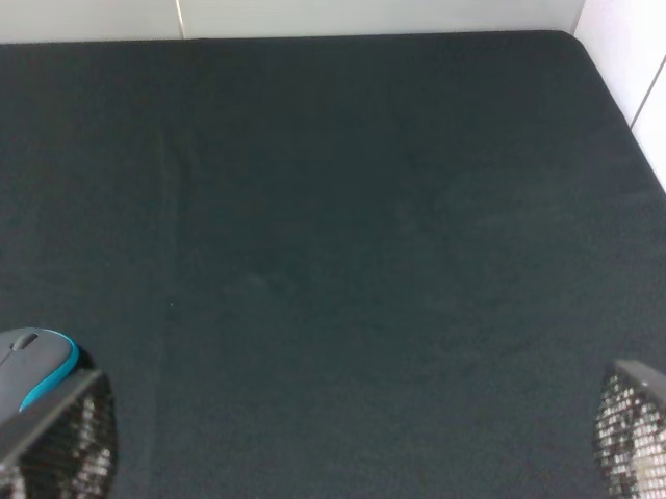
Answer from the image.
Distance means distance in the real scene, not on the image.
- How far are the spot at pixel (551,35) and the spot at pixel (578,379) from each other? Answer in a sentence.
- The real-world distance between the spot at pixel (551,35) and the spot at pixel (578,379) is approximately 16.5 in.
- How far is the spot at pixel (181,219) from me, looking through this camera? Answer in a sentence.
- The spot at pixel (181,219) has a depth from the camera of 19.5 in.
- I'd like to know which is nearer the camera: the spot at pixel (183,266) or the spot at pixel (440,416). Answer in a sentence.
- Comparing how far the spot at pixel (183,266) and the spot at pixel (440,416) are from the camera, the nearer is the spot at pixel (440,416).
- Need depth of the spot at pixel (578,379) from the camera. Answer in a sentence.
- The z-distance from the camera to the spot at pixel (578,379) is 16.4 in.
- What is the distance between the camera and the spot at pixel (167,100)? Answer in a sentence.
- The spot at pixel (167,100) has a depth from the camera of 23.3 in.
